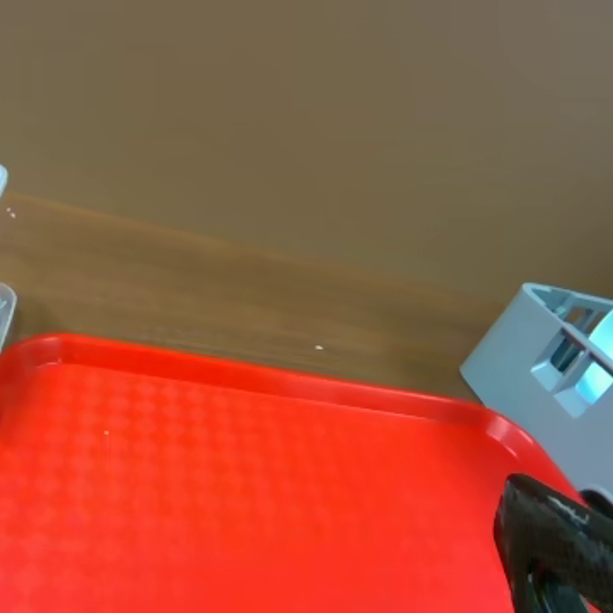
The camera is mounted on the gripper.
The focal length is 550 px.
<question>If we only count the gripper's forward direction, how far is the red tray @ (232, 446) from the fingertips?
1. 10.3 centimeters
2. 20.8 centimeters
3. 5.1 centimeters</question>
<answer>2.</answer>
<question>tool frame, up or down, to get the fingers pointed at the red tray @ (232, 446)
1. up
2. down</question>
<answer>2.</answer>
